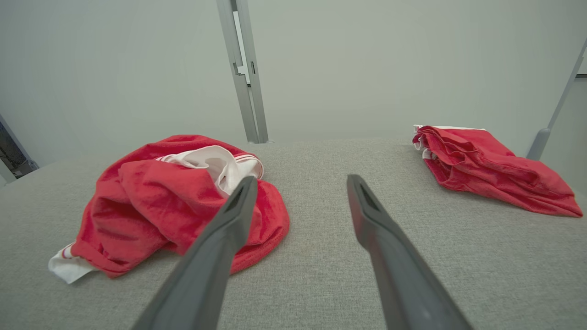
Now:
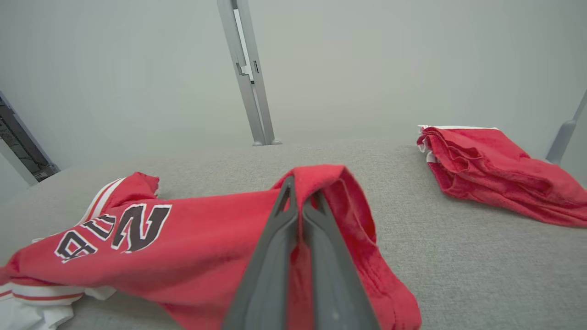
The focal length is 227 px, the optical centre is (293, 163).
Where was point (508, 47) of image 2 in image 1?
[490, 59]
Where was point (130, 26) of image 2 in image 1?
[125, 20]
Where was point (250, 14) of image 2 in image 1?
[249, 15]
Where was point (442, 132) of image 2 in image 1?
[438, 130]
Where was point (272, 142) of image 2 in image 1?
[266, 142]
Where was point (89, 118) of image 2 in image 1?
[75, 113]
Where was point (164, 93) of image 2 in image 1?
[157, 90]
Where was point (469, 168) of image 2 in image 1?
[466, 161]
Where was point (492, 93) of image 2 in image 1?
[475, 101]
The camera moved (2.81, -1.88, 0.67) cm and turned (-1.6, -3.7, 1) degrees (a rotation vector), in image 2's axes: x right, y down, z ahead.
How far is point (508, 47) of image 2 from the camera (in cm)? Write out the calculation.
Same point in image 1: (490, 59)
Lens distortion: too large to triangulate
Estimated depth ~ 57.5 cm
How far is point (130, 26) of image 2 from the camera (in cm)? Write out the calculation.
Same point in image 1: (125, 20)
Lens distortion: too large to triangulate
Estimated depth ~ 65.0 cm
